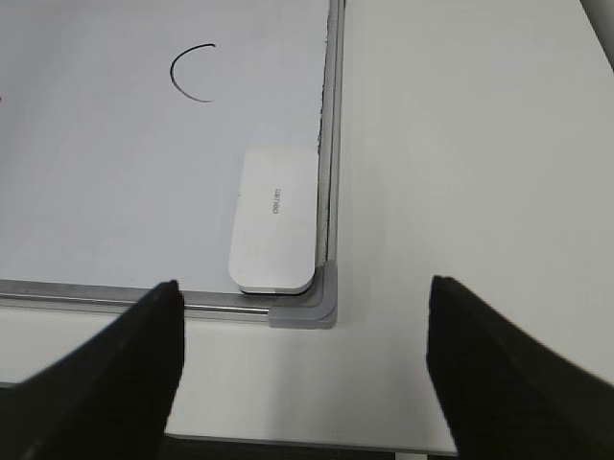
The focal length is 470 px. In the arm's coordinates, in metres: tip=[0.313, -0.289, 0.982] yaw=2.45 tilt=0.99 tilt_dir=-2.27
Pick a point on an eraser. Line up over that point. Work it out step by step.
Eraser: at (274, 233)
Spot straight below the gripper: (295, 431)
Gap right in the picture ~ -0.015 m
Gap up in the picture ~ 0.128 m
Picture right, in the arm's axes = (cos(yaw), sin(yaw)) = (cos(2.45), sin(2.45)) = (-0.770, 0.638)
Picture up, in the arm's axes = (-sin(yaw), cos(yaw)) = (-0.638, -0.770)
Move = gap right * picture right + gap up * picture up = -0.015 * (-0.770, 0.638) + 0.128 * (-0.638, -0.770) = (-0.070, -0.108) m
New position = tip + move = (0.313, -0.289) + (-0.070, -0.108) = (0.243, -0.397) m
Distance to move = sqrt((-0.070)**2 + (-0.108)**2) = 0.129 m
Lined up to begin with (within 0.02 m)? 0.129 >= 0.02, so no
